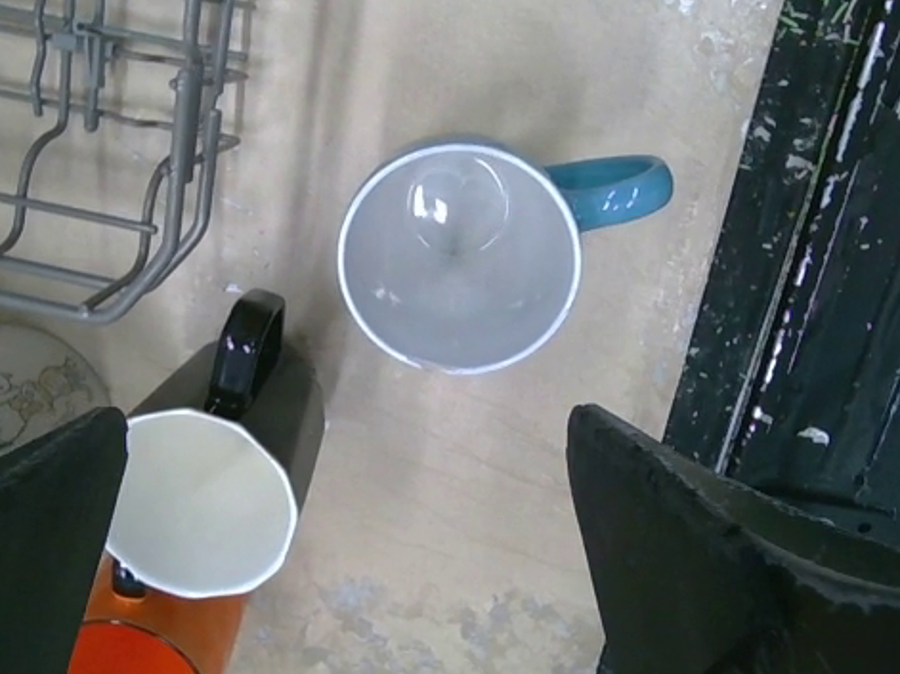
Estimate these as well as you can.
<question>A guess about which side of the blue mug at (459, 239) the orange cup at (153, 650) is on turned out incorrect. Which side was guessed, left or right? Return JSON.</question>
<answer>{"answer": "right"}</answer>
<question>If I exchange the positions of the orange cup at (153, 650) and the blue mug at (459, 239), which way does the blue mug at (459, 239) travel in this photo, left or right? Return JSON.</question>
<answer>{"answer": "left"}</answer>
<question>Were the photo printed and hung upside down on a wall, which of the blue mug at (459, 239) or the orange cup at (153, 650) would be seen nearer the ceiling? Return JSON.</question>
<answer>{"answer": "the orange cup"}</answer>
